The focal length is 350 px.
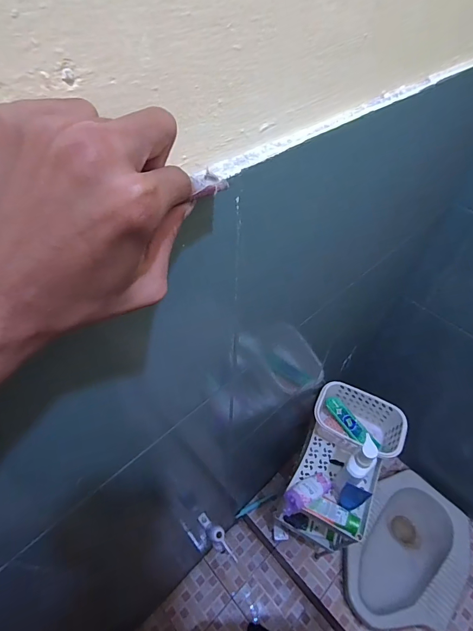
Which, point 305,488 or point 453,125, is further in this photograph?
point 305,488

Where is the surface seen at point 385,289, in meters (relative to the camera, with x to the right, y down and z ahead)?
(0.441, -0.078, 1.021)

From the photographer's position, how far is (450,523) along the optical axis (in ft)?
4.258

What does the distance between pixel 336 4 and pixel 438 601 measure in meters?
1.647

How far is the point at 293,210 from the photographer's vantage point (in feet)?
3.389

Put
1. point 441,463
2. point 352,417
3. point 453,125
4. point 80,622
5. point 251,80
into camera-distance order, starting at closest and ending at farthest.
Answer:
point 251,80 < point 453,125 < point 352,417 < point 80,622 < point 441,463

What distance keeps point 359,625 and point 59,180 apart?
1548 millimetres

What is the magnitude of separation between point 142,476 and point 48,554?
1.310 feet

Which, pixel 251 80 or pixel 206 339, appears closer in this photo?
pixel 251 80

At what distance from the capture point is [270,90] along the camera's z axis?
0.242 metres

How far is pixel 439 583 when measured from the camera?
121.7 cm

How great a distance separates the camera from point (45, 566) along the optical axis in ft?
3.564

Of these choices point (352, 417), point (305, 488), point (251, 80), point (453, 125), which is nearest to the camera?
point (251, 80)

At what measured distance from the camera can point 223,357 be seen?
3.519 feet

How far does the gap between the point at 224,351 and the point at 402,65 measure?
0.842m

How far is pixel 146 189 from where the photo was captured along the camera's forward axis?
5.19 inches

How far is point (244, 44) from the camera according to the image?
20.6 cm

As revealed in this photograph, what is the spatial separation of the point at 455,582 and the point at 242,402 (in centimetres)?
102.0

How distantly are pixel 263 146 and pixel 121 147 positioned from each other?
16.1 centimetres

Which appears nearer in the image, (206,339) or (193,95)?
(193,95)

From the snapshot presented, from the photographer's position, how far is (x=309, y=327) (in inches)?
43.90

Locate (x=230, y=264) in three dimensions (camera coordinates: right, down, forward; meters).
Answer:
(-0.018, -0.160, 1.082)

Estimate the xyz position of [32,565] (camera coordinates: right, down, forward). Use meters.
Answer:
(-0.620, 0.760, 1.052)
